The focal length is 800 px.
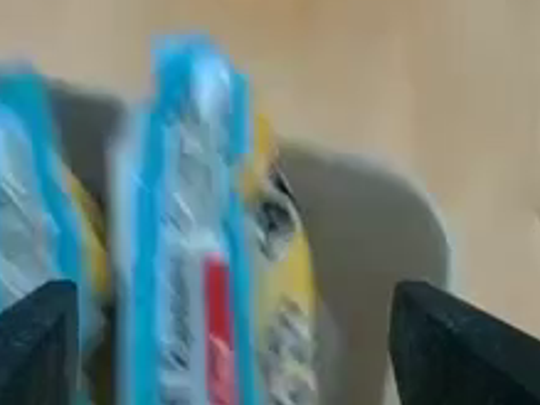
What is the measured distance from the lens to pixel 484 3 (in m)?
0.340

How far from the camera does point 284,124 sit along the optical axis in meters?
0.300

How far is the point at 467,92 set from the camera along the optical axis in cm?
32.1

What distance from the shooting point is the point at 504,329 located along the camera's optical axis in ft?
0.306

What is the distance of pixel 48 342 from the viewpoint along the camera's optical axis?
8.5 centimetres

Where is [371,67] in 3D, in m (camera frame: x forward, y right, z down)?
(0.317, 0.038, -0.052)

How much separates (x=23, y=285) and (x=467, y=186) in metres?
0.197

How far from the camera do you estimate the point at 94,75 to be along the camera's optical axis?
292mm

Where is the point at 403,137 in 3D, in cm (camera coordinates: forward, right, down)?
(30.7, 4.8, -2.5)

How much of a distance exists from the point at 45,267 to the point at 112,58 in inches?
6.36

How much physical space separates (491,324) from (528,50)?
0.263 m

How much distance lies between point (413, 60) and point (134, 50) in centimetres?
10.9

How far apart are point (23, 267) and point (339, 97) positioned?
7.21 inches

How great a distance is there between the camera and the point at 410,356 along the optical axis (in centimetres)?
10.3

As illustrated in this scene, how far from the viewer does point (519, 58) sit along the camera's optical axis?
1.089ft

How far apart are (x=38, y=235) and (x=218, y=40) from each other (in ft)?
0.567

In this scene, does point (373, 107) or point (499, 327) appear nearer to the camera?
point (499, 327)

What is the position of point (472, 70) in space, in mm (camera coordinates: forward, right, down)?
(326, 78, -52)

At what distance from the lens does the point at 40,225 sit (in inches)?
6.01
